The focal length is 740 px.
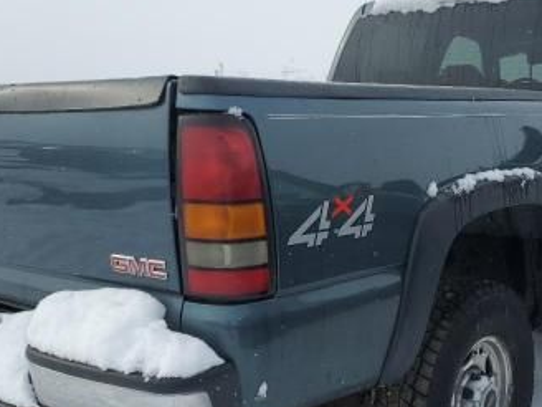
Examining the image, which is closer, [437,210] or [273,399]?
[273,399]

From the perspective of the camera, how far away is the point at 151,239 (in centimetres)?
181

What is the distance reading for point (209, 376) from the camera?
1669 millimetres

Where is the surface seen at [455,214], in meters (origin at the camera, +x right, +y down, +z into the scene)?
(0.56, 0.03, 2.20)

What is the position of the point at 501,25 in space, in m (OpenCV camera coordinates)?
(1.17, -0.90, 3.71)

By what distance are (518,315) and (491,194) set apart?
1.73 feet

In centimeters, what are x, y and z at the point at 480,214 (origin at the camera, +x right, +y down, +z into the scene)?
(67, 3, 230)

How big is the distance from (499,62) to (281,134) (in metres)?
2.29

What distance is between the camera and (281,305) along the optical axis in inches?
69.3

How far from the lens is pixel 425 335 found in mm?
2287

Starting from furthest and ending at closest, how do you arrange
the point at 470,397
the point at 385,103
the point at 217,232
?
the point at 470,397 → the point at 385,103 → the point at 217,232

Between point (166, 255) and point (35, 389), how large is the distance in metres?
0.50

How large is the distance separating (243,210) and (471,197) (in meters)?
0.89

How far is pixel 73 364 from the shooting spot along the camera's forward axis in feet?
5.82

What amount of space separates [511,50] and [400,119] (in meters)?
1.87

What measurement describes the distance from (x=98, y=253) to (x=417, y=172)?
35.7 inches

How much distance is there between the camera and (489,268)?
2.85 metres

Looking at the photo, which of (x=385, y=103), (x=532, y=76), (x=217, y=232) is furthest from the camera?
(x=532, y=76)

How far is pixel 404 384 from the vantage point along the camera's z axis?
2242mm

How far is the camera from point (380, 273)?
1998 mm

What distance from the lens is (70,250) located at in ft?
6.62

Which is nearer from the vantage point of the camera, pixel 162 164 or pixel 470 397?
pixel 162 164

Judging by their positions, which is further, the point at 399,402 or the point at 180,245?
the point at 399,402
